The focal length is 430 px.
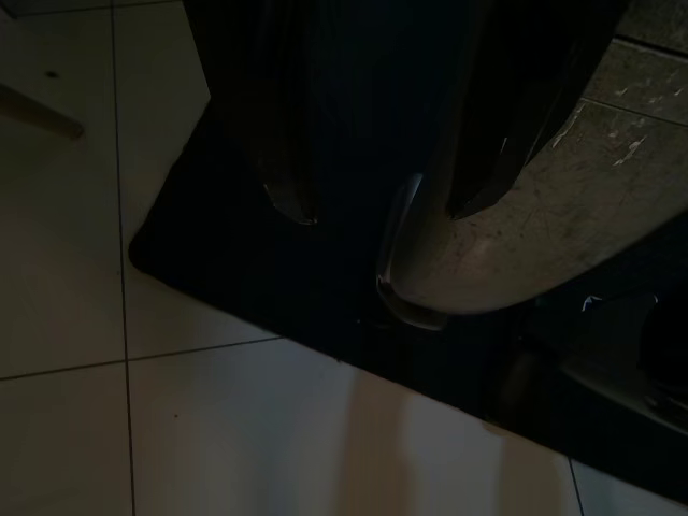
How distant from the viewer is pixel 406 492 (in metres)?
0.552

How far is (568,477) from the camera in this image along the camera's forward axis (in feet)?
1.845

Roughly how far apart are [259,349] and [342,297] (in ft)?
0.453

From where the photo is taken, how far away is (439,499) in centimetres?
55.1

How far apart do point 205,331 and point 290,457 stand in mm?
205

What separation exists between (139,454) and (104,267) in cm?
26.8

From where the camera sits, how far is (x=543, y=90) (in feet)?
0.214

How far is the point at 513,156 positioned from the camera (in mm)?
76

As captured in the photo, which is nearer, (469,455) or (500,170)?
(500,170)

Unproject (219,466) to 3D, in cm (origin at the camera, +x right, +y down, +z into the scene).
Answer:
(-16.5, 26.2, 56.1)

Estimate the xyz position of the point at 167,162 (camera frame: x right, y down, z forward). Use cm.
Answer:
(-27.2, -16.1, 65.1)

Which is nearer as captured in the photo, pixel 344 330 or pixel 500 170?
pixel 500 170

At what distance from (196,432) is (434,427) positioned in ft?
1.048

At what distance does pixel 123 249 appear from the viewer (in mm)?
629

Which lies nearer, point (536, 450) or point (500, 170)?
point (500, 170)

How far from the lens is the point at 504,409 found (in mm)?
589

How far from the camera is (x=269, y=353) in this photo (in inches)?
23.06

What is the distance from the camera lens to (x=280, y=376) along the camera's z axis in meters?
0.579

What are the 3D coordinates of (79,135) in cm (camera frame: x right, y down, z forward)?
(-41.9, -20.8, 66.4)

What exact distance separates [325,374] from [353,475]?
0.136 m

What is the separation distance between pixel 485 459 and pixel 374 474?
0.148 meters
